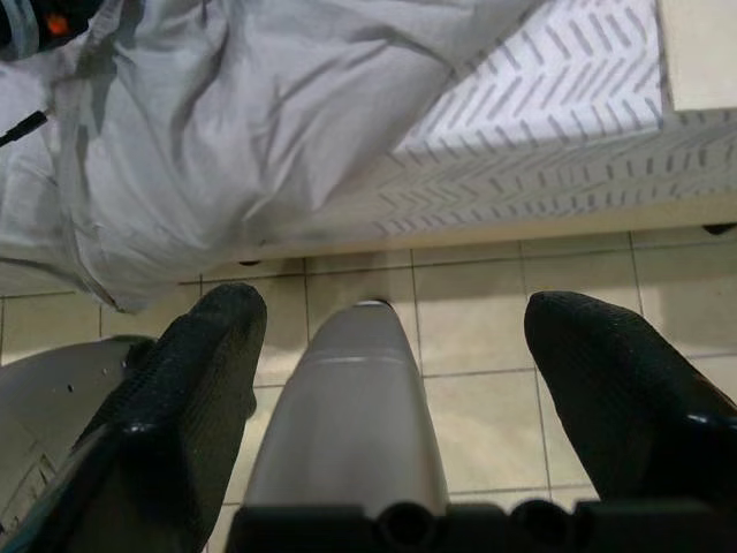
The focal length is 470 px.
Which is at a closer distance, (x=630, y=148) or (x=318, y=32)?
(x=318, y=32)

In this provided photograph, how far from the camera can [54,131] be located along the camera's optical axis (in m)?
0.343

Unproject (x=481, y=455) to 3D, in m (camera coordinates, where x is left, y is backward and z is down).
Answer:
(-0.186, -0.772, 0.301)

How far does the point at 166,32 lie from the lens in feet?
0.993

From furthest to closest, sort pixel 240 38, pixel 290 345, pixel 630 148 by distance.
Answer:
pixel 290 345, pixel 630 148, pixel 240 38

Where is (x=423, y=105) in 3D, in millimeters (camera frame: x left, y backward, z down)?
(-41, -355, -128)

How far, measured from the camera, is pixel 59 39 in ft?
0.906

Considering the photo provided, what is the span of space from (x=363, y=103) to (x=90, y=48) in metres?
0.186

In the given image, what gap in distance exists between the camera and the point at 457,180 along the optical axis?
0.420m

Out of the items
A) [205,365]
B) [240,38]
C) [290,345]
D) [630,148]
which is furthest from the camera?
[290,345]

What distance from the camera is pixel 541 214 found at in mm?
528

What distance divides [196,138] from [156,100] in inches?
1.36

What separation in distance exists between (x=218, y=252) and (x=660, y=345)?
35.7 cm

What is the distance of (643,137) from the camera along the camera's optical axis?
0.379 metres

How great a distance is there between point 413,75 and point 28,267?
1.257ft

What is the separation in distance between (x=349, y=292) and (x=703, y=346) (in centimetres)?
60.3

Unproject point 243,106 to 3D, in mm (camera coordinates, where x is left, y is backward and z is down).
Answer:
(84, -312, -112)

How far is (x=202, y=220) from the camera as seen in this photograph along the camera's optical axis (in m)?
0.345

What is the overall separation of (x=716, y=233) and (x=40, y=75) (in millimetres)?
965

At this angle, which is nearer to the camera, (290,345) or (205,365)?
(205,365)

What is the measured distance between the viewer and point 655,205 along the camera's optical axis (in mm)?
543

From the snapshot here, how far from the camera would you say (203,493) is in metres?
0.067

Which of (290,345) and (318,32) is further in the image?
(290,345)
